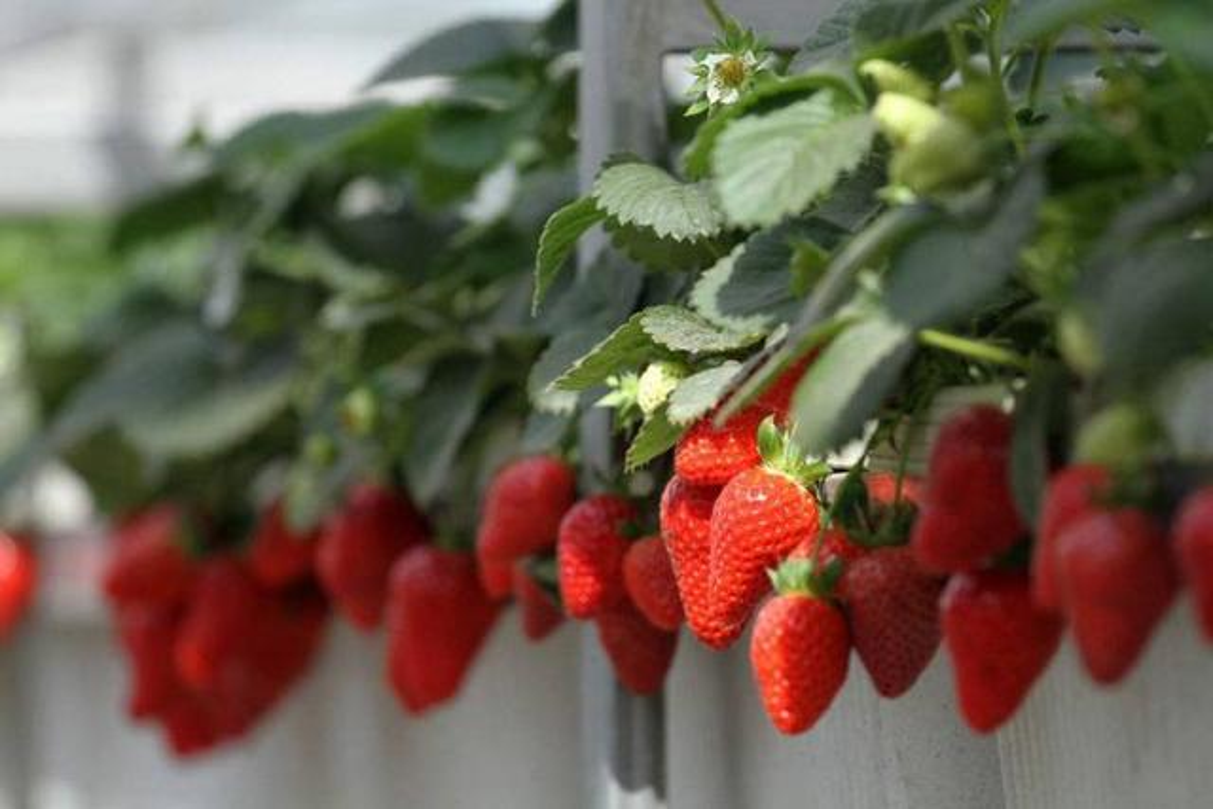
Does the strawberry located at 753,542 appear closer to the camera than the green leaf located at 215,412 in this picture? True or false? True.
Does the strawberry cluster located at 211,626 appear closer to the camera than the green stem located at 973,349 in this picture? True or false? False.
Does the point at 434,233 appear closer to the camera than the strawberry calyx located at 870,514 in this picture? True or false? False.
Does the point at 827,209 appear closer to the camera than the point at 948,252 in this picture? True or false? False.
